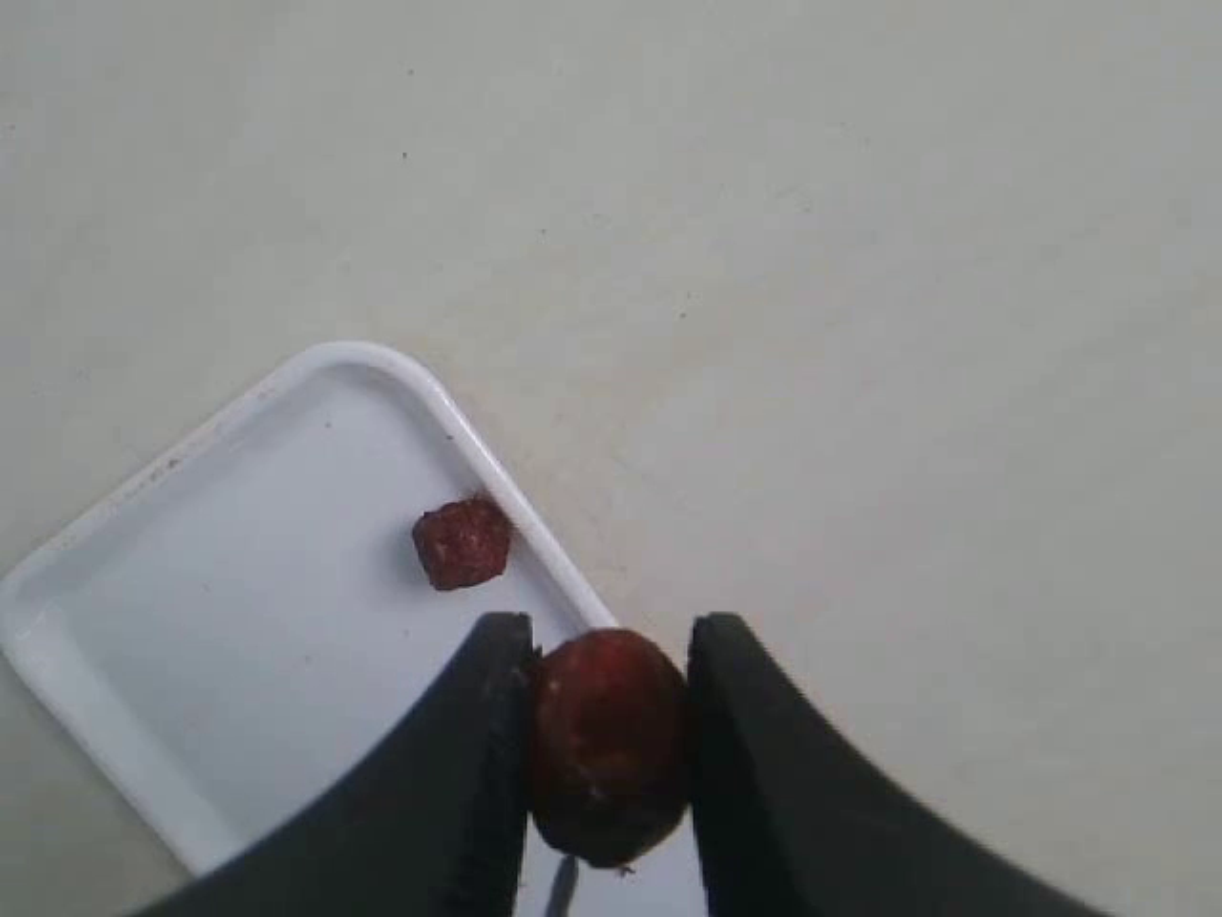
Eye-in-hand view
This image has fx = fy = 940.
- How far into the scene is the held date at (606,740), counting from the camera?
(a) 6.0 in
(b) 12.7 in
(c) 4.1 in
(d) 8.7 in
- (c) 4.1 in
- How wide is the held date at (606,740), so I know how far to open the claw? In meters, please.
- 0.018 m
